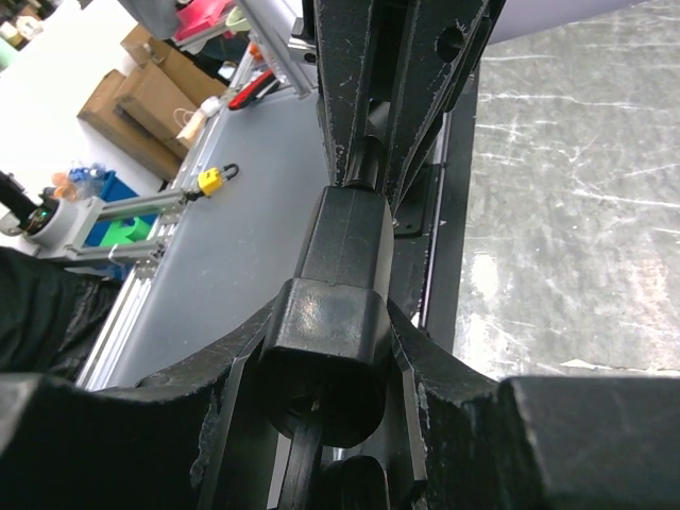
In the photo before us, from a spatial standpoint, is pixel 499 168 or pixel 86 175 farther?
pixel 86 175

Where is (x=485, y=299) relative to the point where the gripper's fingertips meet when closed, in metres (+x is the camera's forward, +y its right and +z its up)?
(0.297, 0.152, -0.031)

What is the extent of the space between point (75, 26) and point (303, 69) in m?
2.11

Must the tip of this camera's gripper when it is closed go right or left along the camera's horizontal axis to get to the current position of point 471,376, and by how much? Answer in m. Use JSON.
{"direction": "right", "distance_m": 0.028}

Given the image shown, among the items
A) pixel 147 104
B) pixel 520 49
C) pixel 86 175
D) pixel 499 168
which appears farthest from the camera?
pixel 147 104

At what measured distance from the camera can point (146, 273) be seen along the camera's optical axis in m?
0.76

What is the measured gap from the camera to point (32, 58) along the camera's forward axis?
199.4 cm

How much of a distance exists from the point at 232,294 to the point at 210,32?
0.99 meters

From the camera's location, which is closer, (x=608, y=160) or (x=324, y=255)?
(x=324, y=255)

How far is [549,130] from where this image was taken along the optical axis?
0.52 m

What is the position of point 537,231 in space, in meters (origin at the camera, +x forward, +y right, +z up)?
(0.459, 0.209, 0.024)

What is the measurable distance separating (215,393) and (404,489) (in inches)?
1.53

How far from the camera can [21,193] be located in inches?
33.34

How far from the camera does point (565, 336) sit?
15.41 inches

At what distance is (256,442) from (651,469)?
0.277 feet

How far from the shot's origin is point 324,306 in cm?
8.9

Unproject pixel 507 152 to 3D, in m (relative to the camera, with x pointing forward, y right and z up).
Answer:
(0.531, 0.204, 0.128)

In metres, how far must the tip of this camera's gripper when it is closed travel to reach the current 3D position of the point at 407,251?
0.38

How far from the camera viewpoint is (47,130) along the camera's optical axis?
79.10 inches

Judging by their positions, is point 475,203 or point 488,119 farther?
point 488,119

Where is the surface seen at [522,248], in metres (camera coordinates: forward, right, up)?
(0.456, 0.191, 0.005)

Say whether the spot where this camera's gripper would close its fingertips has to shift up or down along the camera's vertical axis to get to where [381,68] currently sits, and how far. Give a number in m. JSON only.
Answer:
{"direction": "up", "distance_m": 0.077}

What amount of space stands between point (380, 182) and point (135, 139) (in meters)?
2.48

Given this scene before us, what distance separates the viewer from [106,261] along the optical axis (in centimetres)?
82.0

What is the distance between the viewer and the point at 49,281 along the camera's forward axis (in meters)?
0.86

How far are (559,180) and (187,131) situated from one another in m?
2.18

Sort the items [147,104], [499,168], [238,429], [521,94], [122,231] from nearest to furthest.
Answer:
[238,429] < [499,168] < [521,94] < [122,231] < [147,104]
